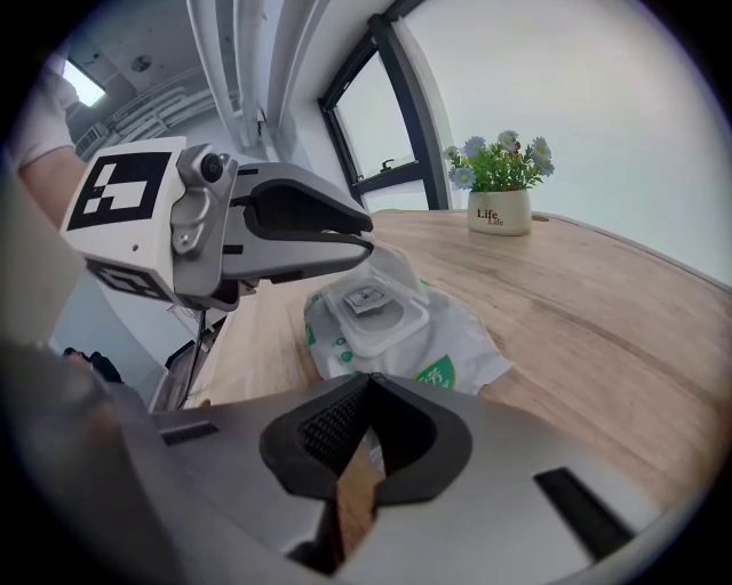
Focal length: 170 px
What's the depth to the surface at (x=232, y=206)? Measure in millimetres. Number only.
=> 95
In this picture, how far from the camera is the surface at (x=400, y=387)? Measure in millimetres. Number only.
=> 91
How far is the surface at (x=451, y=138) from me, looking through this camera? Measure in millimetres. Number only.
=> 619
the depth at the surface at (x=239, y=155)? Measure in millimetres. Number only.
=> 1496
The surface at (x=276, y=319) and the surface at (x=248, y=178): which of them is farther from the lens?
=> surface at (x=276, y=319)
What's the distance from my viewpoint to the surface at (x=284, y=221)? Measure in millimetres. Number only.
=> 139
